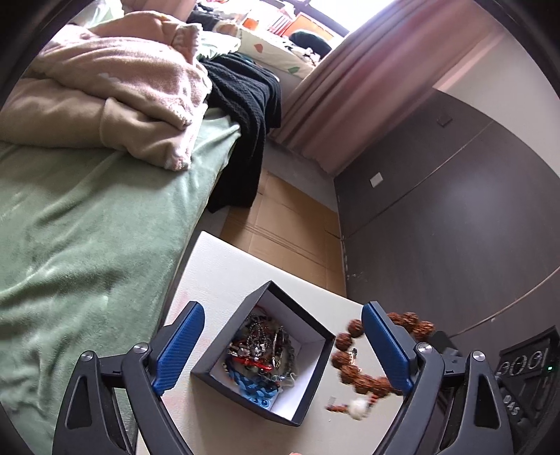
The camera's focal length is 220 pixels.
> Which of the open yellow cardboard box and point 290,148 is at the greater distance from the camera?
Not in frame
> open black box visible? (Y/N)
Y
